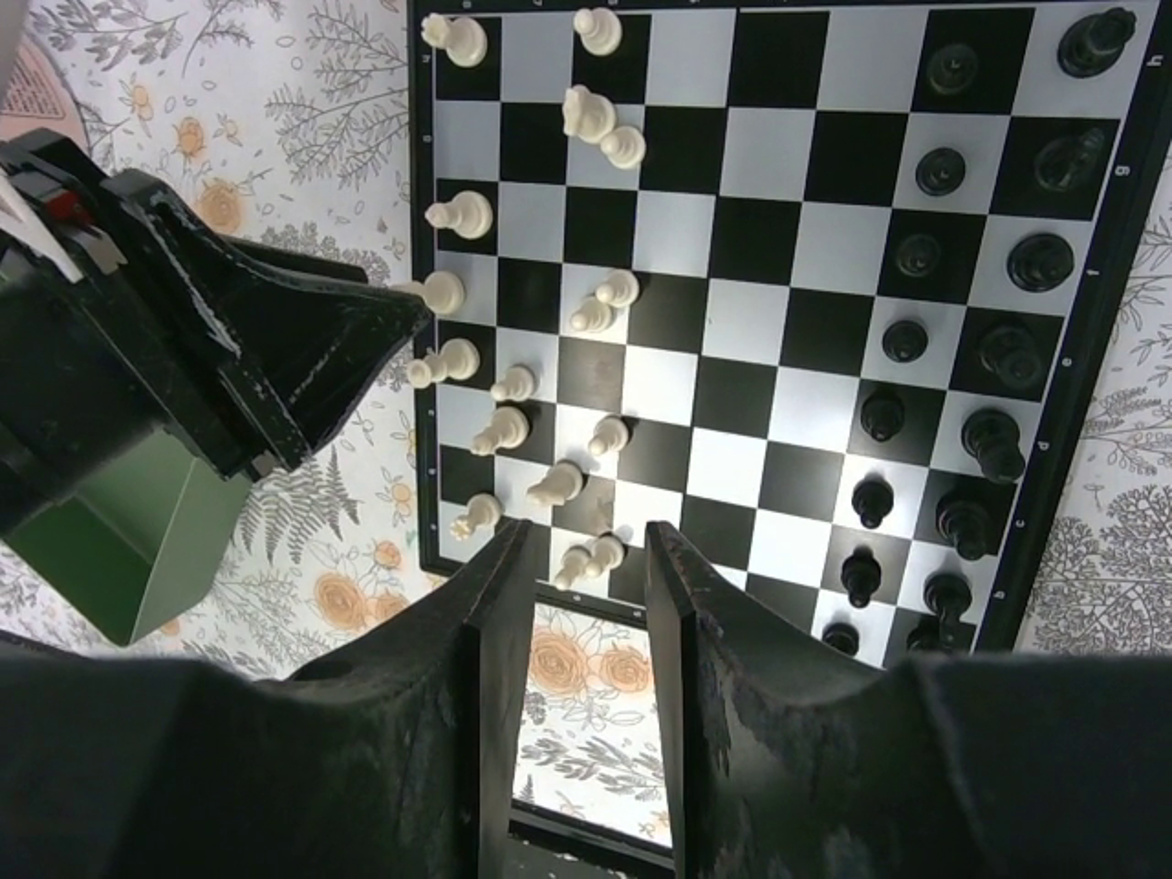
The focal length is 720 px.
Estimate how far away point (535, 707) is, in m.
0.42
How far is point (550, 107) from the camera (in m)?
0.29
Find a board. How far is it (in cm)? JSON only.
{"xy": [762, 220], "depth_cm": 27.4}
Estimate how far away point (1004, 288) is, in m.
0.25
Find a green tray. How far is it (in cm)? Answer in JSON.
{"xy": [132, 550], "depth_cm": 50.0}
